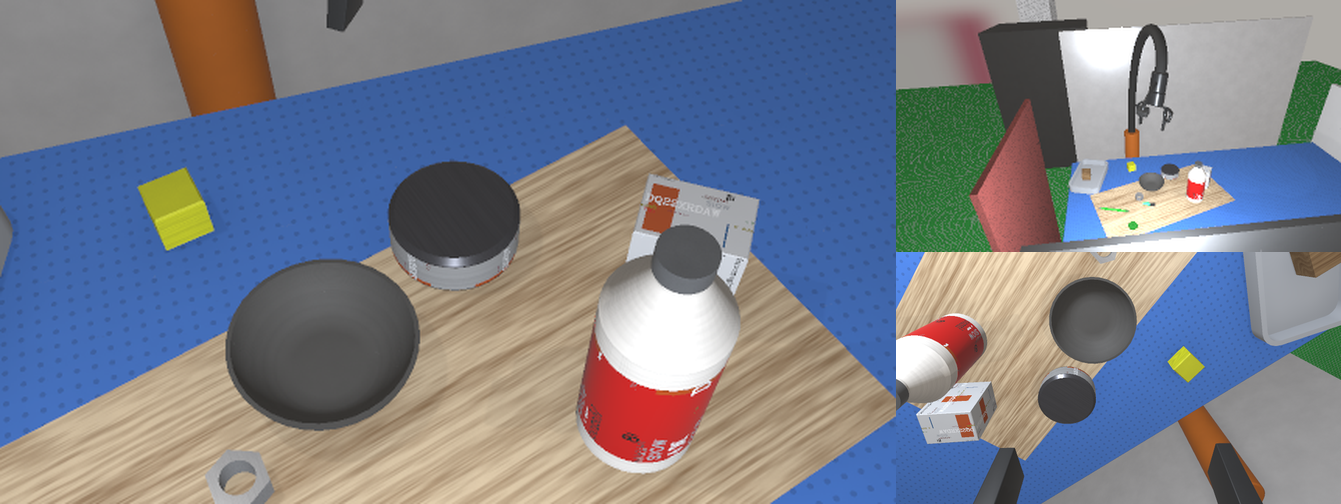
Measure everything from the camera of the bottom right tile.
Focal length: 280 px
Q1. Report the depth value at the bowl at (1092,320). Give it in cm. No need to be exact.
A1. 40 centimeters

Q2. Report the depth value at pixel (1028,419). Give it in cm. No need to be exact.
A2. 46 centimeters

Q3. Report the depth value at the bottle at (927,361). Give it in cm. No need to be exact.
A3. 27 centimeters

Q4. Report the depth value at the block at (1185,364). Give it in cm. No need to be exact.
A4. 41 centimeters

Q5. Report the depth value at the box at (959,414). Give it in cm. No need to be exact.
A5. 35 centimeters

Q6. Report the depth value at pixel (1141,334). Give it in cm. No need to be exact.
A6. 42 centimeters

